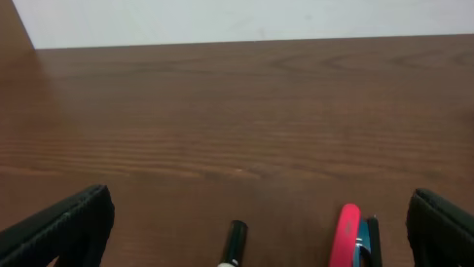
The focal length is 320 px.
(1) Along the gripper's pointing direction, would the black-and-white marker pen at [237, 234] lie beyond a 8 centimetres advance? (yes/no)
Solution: yes
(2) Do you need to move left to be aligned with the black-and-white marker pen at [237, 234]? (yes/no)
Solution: yes
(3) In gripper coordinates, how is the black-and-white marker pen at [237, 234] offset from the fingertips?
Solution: 1.5 centimetres to the left; 14.4 centimetres down; 10.8 centimetres forward
